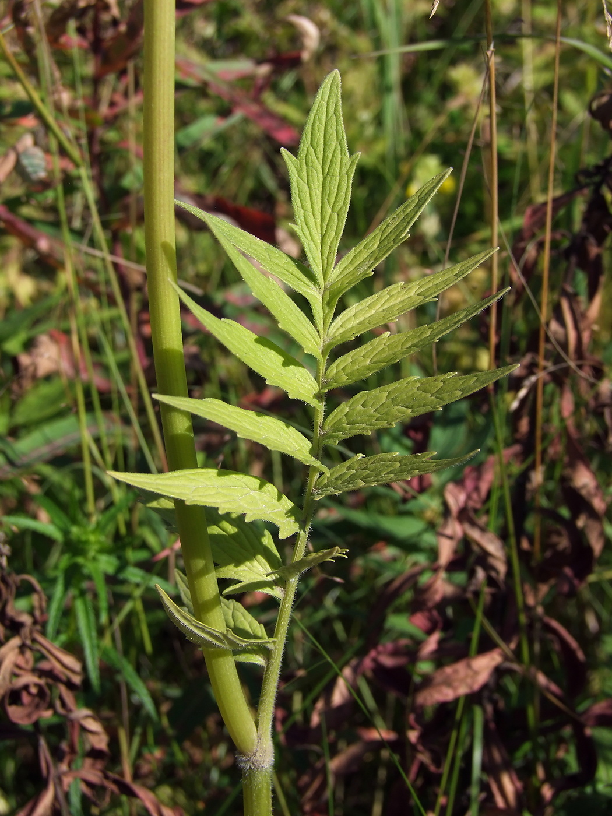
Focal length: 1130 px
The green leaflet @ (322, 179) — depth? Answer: About 28.1 centimetres.
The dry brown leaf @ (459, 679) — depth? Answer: About 39.3 centimetres.
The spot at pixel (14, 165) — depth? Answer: About 48.6 centimetres.
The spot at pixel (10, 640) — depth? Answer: About 37.1 centimetres.
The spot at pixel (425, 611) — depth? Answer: About 41.8 centimetres.
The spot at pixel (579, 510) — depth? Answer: About 42.2 centimetres.
